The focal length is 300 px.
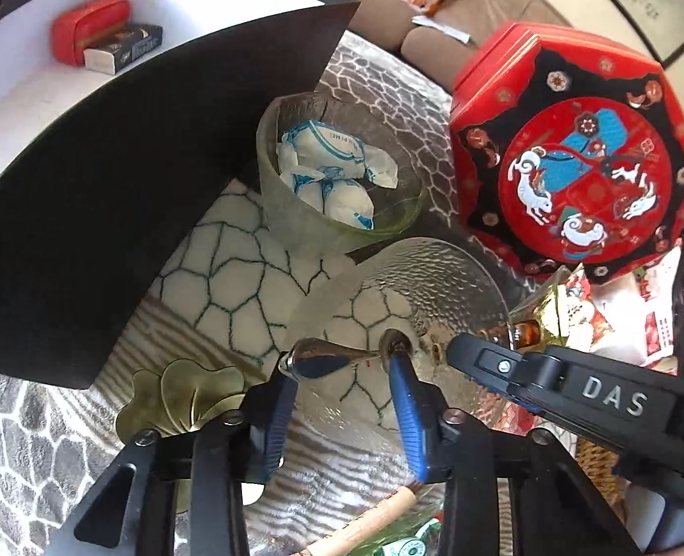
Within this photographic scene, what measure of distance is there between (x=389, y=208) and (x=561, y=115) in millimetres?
153

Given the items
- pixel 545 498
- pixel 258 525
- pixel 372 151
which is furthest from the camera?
pixel 372 151

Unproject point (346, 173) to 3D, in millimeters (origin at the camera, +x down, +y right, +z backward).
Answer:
(-56, 3, -155)

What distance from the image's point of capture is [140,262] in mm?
116

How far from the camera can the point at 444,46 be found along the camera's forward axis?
74.0cm

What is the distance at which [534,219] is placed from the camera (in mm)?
231

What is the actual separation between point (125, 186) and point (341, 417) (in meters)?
0.15

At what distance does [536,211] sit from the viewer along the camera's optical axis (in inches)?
8.78

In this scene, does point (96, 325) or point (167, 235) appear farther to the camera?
point (167, 235)

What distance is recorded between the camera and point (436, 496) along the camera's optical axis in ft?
0.50

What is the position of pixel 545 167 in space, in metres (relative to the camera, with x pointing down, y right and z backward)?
(-0.089, 0.162, -0.188)

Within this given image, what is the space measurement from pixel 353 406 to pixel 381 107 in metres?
0.32

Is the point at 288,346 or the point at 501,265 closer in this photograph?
the point at 288,346

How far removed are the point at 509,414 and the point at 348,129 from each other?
0.691 feet

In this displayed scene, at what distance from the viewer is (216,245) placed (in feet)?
0.54

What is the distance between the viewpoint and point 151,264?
5.03 inches

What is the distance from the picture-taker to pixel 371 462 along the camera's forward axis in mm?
153
